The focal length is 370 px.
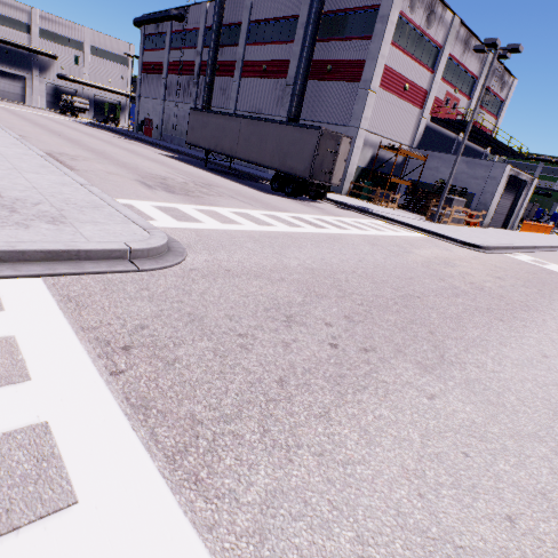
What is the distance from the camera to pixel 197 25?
1650 inches

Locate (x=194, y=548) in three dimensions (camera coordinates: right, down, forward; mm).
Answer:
(-507, 1632, 2162)

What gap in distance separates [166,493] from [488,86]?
152ft

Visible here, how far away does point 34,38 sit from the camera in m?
63.9

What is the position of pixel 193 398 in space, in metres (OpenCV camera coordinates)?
(-0.80, 1.13, 3.43)

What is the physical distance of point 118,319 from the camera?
449 cm

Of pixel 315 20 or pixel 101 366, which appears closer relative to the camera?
pixel 101 366

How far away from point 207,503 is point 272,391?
1.44 metres

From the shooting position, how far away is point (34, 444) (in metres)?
2.61

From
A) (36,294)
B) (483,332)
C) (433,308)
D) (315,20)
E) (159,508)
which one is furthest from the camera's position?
(315,20)

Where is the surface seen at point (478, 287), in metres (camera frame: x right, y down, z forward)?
(5.70, 0.26, 10.35)

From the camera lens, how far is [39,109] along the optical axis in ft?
215

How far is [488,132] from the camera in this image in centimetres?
4147

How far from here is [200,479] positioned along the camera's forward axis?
8.59 feet

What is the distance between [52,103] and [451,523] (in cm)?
8592

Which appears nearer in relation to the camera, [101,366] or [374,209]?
[101,366]

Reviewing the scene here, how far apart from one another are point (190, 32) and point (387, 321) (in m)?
48.5

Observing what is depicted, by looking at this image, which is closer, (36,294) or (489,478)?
(489,478)

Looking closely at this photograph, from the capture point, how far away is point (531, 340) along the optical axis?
7.07 m

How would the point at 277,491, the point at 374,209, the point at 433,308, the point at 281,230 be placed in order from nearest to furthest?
the point at 277,491 → the point at 433,308 → the point at 281,230 → the point at 374,209

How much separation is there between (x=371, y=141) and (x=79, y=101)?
54776 mm

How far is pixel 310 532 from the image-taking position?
2410 millimetres

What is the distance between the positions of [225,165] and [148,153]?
6.41 meters
